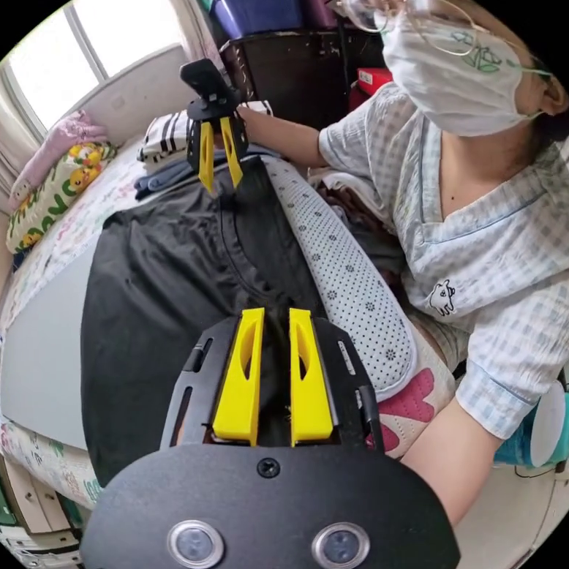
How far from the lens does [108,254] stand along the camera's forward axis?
48.4 centimetres

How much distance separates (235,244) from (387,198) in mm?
449

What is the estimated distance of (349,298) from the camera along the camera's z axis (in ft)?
0.925

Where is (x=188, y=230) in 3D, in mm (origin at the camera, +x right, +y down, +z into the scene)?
(-230, -136, 458)

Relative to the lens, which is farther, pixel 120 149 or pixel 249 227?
pixel 120 149

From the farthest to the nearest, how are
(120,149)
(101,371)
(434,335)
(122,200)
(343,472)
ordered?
(120,149)
(122,200)
(434,335)
(101,371)
(343,472)

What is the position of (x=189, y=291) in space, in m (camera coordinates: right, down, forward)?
(-0.183, 0.011, 0.370)

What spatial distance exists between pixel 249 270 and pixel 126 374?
31.7 cm

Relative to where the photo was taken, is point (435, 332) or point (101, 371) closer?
point (101, 371)

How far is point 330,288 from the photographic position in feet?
0.974

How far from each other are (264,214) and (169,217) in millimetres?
302

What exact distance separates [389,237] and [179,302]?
629 millimetres

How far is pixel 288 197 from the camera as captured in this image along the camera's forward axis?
42.2 centimetres

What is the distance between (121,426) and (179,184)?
2.299 feet

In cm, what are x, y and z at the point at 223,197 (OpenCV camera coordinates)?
(-14.5, -21.4, 46.5)

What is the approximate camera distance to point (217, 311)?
341 millimetres

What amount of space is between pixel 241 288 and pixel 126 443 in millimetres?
377

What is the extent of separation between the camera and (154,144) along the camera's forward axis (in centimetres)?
52.4

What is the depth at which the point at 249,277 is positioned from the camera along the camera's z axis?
0.357 meters

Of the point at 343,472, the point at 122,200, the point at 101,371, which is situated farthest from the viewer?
the point at 122,200

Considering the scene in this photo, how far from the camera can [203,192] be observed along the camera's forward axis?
0.533m

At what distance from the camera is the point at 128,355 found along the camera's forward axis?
317mm

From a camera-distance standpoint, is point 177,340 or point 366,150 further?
point 366,150
